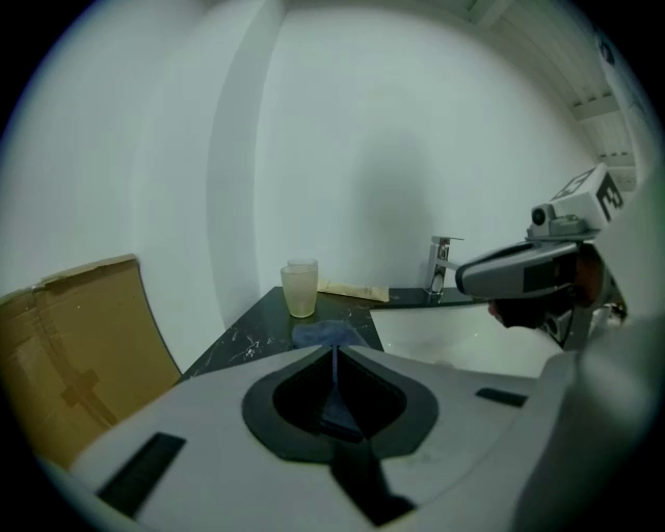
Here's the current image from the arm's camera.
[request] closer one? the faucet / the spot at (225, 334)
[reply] The spot at (225, 334)
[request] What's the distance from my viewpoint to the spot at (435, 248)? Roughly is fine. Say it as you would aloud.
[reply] Thirty-nine centimetres
